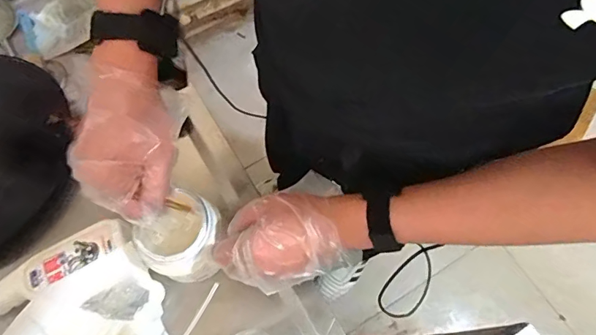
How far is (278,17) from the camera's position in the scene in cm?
39.3

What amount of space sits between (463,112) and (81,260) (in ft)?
1.534

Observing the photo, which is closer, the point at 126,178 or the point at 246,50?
the point at 126,178

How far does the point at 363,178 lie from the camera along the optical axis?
0.425 metres

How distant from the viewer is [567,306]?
1.274 m

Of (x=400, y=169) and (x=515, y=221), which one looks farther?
(x=400, y=169)

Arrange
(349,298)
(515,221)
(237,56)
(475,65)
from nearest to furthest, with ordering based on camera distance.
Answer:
(515,221) → (475,65) → (349,298) → (237,56)

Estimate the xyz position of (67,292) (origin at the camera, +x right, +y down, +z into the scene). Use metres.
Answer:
(-0.269, 0.145, 0.529)

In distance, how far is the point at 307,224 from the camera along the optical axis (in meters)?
0.420

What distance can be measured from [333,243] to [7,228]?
18.56 inches

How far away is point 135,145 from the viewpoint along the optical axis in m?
0.364

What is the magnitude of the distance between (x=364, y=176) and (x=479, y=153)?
0.106 meters

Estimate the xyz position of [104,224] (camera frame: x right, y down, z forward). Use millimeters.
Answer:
(-245, 71, 567)

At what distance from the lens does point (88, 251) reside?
1.808 feet

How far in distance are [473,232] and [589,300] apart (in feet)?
3.942

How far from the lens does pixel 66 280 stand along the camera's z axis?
53.5 cm

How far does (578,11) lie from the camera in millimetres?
181

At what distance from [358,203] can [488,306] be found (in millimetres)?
1047

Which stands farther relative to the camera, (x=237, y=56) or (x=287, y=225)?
(x=237, y=56)

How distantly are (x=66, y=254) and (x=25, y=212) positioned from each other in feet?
0.425

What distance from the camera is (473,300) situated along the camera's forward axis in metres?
1.291

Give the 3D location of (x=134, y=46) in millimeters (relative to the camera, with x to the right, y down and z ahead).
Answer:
(-134, -100, 362)

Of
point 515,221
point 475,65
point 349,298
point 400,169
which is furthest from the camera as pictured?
point 349,298
